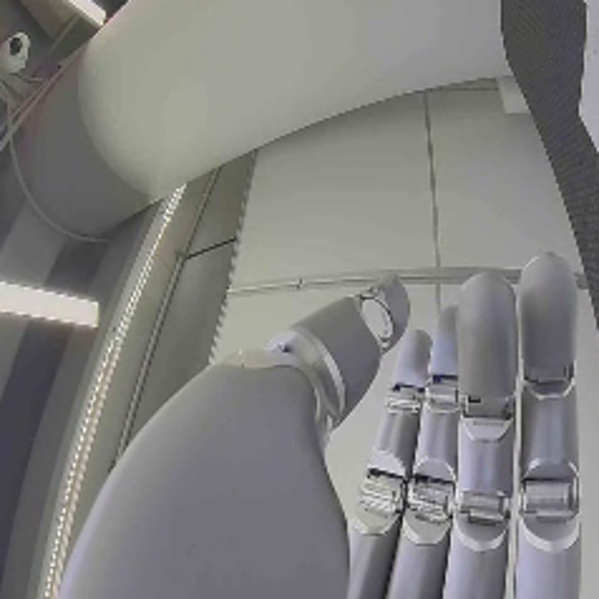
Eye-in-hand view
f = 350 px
Prompt: Camera distance of the spot at pixel column 119, row 169?
Response: That's 1.59 metres.

Prompt: Determine the additional camera distance of the spot at pixel column 81, row 124 over the spot at pixel column 81, row 401.
Response: Approximately 0.24 metres.

Prompt: What depth would a depth sensor at the camera report for the spot at pixel column 371, row 192?
Response: Maybe 1.33 metres.

